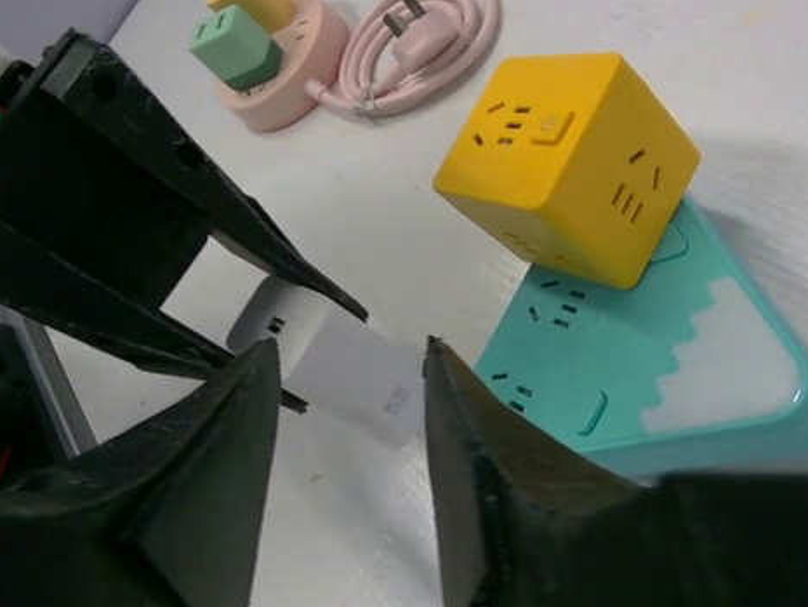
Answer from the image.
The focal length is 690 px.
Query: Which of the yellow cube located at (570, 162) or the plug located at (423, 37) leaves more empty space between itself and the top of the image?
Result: the yellow cube
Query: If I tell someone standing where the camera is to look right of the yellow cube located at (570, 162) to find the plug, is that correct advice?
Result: no
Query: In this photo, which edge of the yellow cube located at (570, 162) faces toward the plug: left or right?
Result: left
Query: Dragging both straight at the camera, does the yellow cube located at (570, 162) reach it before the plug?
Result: yes
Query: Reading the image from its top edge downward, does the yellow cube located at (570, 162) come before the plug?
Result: no
